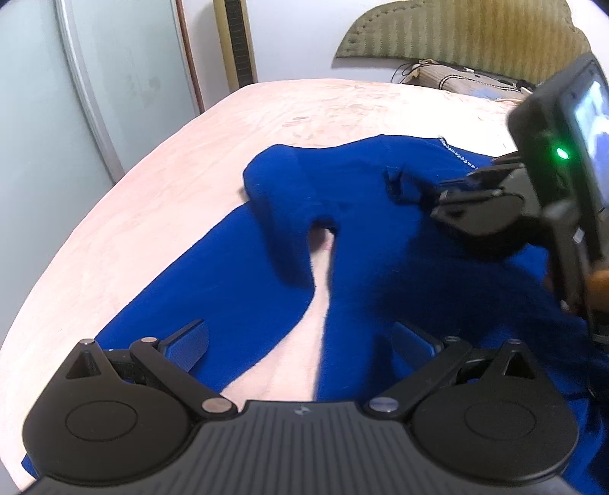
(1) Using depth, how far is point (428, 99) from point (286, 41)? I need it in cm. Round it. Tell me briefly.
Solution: Taking depth into account, point (428, 99) and point (286, 41) are 99 cm apart.
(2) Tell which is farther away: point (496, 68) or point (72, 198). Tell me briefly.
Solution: Of point (496, 68) and point (72, 198), the one farther from the camera is point (496, 68).
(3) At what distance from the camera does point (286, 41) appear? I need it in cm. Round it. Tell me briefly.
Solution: The distance between the lens and point (286, 41) is 110 cm.
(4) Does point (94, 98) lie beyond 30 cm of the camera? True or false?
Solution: True
